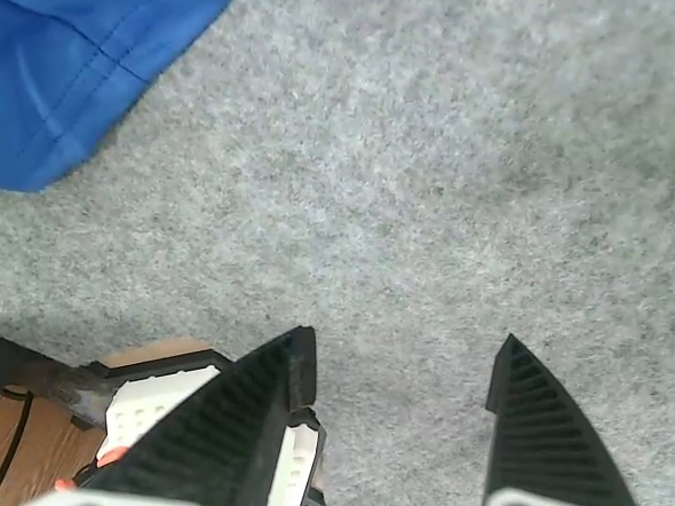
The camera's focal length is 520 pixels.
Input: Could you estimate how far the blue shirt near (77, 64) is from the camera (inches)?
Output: approx. 6.4 inches
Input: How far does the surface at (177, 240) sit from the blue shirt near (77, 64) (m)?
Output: approx. 0.070 meters
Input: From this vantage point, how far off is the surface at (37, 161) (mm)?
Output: approx. 179 millimeters
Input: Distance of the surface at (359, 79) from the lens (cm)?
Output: approx. 16.6 centimeters
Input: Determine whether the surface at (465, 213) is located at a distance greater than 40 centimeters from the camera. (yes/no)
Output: no
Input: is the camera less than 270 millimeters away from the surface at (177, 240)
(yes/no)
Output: yes
